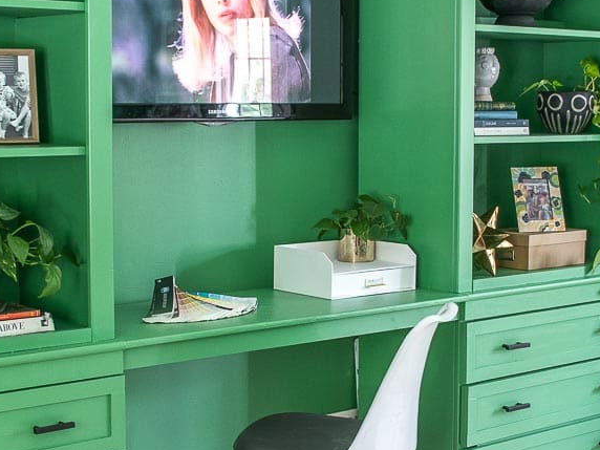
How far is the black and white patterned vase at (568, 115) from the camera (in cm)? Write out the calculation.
Edges: (536, 107), (594, 107)
Real size ≈ 18.3 cm
Size in pixels = 594 - 536 = 58 px
Focal length ≈ 1310 px
Depth = focal length · real size / size in pixels = 1310 · 18.3 / 58 = 413.3 cm
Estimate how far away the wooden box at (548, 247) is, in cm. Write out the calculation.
Edges: (499, 257), (586, 253)
Real size ≈ 26.9 cm
Size in pixels = √((586 - 499)² + (257 - 253)²) = 87 px
Depth = focal length · real size / size in pixels = 1310 · 26.9 / 87 = 405.0 cm
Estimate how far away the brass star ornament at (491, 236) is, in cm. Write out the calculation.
Edges: (476, 212), (495, 275)
Real size ≈ 20.3 cm
Size in pixels = √((495 - 476)² + (275 - 212)²) = 66 px
Depth = focal length · real size / size in pixels = 1310 · 20.3 / 66 = 402.9 cm
